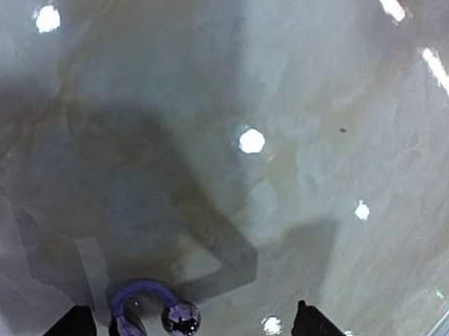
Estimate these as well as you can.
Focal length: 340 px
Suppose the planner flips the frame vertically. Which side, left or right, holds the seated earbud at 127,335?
left
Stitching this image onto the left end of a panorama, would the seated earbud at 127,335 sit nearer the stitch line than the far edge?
no
